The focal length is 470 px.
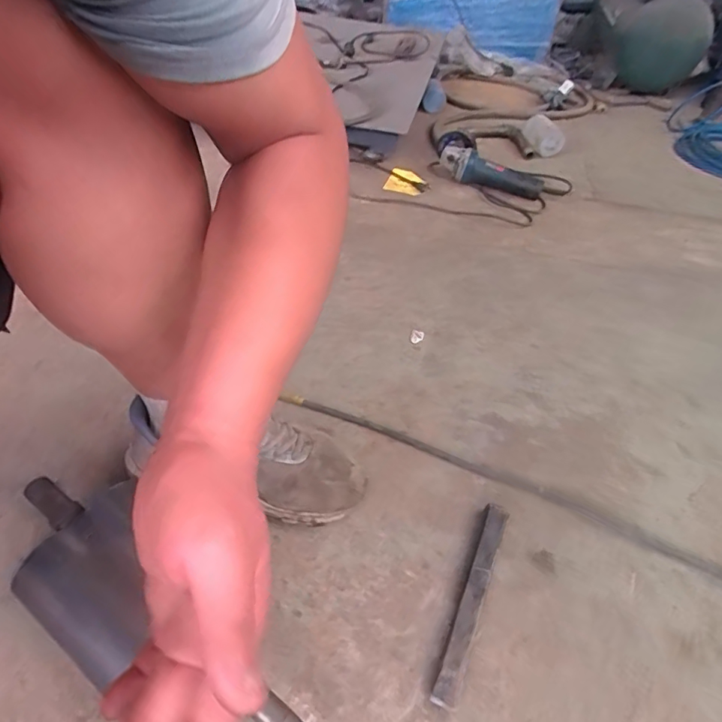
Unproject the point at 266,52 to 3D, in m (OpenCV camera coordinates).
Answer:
(-0.050, -0.162, 0.248)

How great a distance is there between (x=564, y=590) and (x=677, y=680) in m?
0.133

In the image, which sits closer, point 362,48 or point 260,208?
point 260,208

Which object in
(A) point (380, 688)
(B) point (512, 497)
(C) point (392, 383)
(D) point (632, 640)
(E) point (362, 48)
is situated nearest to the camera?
(A) point (380, 688)

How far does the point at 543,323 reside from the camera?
89.7 cm

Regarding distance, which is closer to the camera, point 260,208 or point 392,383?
point 260,208

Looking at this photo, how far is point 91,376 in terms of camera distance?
0.743 metres

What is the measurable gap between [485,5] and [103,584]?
7.042ft

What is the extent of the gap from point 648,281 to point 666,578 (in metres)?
0.630

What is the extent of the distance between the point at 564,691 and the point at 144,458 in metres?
0.530

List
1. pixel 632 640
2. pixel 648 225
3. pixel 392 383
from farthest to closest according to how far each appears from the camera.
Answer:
pixel 648 225 > pixel 392 383 > pixel 632 640

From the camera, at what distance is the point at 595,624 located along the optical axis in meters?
0.549

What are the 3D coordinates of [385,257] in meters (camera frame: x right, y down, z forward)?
(0.051, -0.217, 0.995)

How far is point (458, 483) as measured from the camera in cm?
65.7

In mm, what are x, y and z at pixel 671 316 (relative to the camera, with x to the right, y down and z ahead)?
(596, -86, 909)

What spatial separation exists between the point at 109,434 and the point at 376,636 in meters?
0.455

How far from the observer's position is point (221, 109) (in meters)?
0.283

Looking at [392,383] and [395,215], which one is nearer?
[392,383]

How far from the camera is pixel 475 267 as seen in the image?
1.002 metres

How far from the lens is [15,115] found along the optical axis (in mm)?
229

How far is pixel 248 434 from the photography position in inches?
10.12

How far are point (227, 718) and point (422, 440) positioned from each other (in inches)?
20.09

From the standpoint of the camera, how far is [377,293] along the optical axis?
3.046ft
